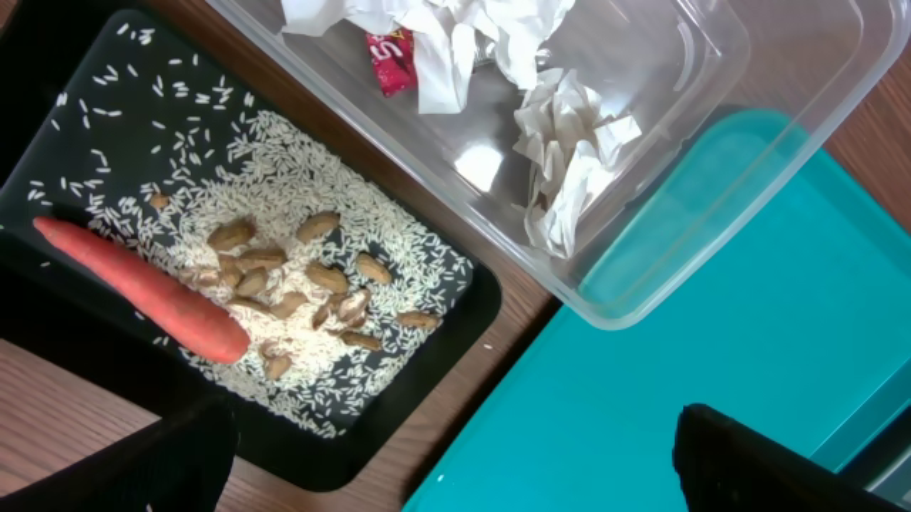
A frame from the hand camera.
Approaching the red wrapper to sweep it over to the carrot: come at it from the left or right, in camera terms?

right

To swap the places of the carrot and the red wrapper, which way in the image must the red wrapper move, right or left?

left

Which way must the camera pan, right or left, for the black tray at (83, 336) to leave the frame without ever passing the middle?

right

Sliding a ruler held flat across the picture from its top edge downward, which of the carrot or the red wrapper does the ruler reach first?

the red wrapper

